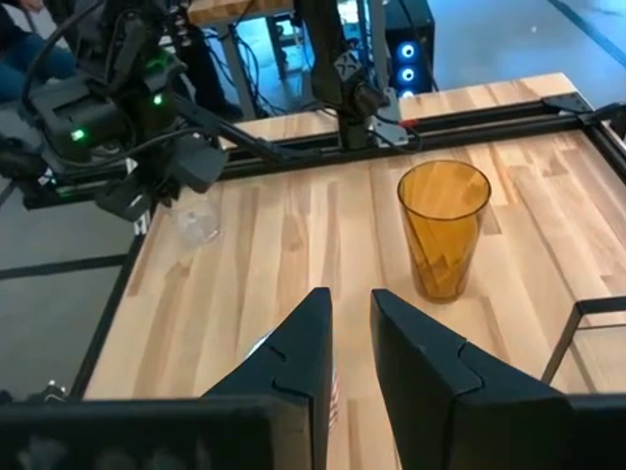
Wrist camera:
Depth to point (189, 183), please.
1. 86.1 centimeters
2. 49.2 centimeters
2

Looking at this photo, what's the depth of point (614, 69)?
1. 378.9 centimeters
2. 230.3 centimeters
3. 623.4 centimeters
2

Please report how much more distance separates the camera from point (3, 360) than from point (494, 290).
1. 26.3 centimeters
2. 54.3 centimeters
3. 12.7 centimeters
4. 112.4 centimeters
4

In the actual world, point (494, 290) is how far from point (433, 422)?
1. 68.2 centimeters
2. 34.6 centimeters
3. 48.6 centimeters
3

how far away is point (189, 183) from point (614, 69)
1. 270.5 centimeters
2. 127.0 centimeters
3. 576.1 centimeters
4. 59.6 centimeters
1

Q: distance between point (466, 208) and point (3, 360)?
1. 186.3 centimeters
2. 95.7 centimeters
1

